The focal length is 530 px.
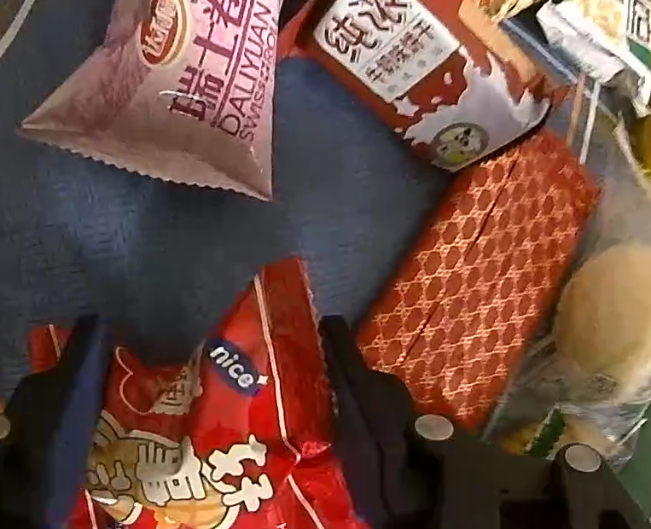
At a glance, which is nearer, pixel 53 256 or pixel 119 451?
pixel 119 451

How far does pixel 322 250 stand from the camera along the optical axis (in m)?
0.154

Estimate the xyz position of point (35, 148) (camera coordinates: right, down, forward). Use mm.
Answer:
(-80, -31, 126)

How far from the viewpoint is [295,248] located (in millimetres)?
152

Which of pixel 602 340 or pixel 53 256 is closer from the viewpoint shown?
pixel 53 256

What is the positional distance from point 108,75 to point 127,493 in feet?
0.299

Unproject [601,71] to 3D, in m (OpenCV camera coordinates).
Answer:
(0.117, -0.072, 0.184)

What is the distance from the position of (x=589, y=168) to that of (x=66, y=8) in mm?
201

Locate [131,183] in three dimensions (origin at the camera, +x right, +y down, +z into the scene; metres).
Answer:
(-0.053, -0.022, 0.136)

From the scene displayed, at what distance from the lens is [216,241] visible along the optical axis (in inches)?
5.65

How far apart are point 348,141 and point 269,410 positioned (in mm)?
90

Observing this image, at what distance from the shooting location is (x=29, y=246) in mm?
126

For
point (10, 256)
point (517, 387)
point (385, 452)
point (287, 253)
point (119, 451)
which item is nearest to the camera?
point (385, 452)

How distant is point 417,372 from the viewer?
0.155 metres

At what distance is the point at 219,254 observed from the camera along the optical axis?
144mm

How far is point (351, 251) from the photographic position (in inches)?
6.20

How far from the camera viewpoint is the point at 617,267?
166 mm

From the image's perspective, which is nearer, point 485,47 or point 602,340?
point 485,47

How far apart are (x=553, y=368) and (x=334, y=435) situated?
0.367ft

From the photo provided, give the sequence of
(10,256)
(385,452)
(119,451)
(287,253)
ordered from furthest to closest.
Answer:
(287,253)
(10,256)
(119,451)
(385,452)

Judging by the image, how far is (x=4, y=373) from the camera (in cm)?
12.3

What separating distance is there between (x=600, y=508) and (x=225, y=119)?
110mm

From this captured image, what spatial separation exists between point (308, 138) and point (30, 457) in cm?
11.7
